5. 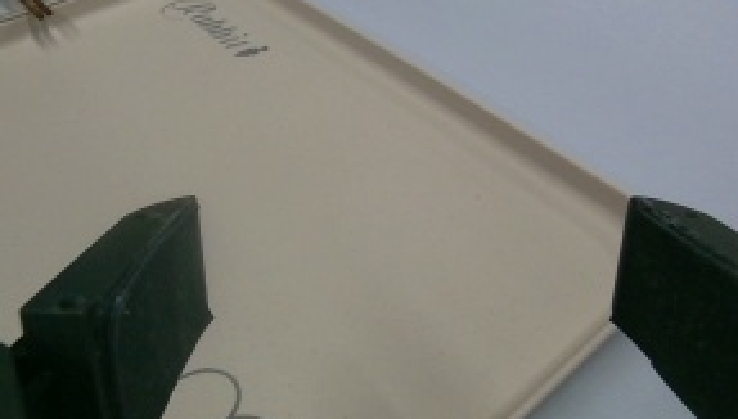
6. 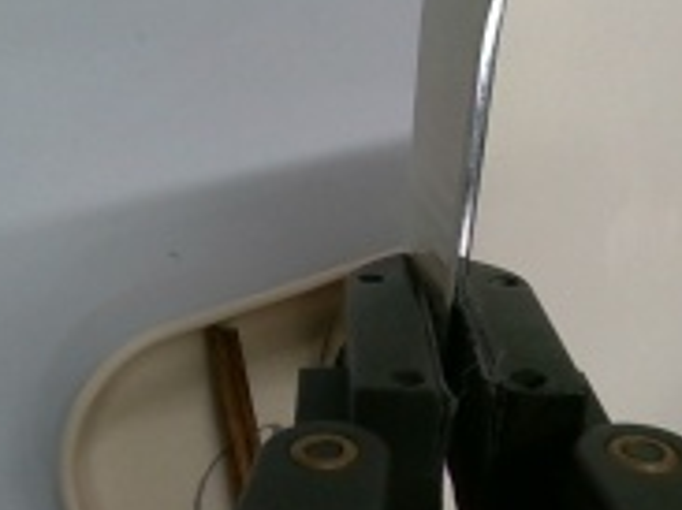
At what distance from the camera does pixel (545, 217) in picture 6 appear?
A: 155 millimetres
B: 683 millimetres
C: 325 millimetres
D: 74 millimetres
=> A
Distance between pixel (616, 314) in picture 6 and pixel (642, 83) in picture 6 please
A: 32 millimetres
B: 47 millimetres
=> B
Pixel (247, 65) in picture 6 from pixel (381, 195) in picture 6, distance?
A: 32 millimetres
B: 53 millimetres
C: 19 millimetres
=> B
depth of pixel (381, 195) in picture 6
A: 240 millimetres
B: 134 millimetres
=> A
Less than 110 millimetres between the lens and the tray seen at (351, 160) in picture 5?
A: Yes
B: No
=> B
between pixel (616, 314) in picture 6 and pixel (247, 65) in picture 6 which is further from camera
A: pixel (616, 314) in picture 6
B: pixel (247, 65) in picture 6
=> B
